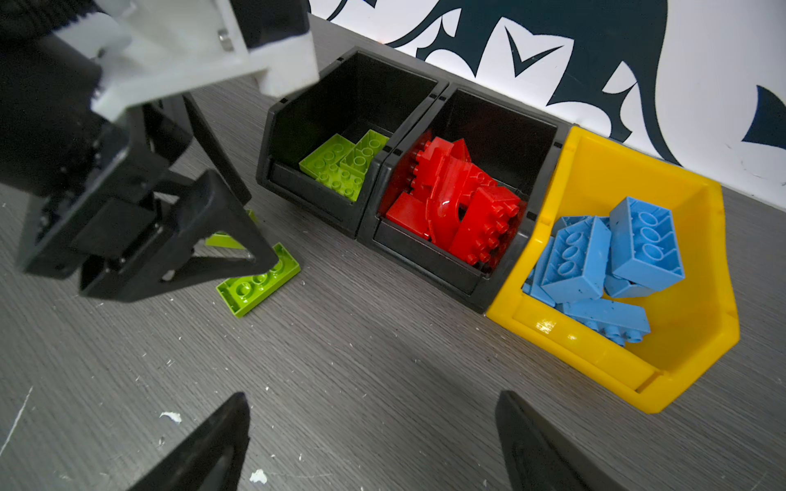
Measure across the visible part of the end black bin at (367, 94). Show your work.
Actual size ~ 18.6 cm
Opposite edges: (294, 202), (382, 58)
Size in the image = sqrt((382 - 294)**2 + (202 - 58)**2) = 169 px
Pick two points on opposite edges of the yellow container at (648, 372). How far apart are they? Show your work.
Actual size ~ 17.8 cm
Opposite edges: (589, 376), (684, 170)
Size in the image = sqrt((684 - 589)**2 + (376 - 170)**2) = 227 px
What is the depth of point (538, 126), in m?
0.260
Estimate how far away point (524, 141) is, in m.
0.276
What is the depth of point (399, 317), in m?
0.239
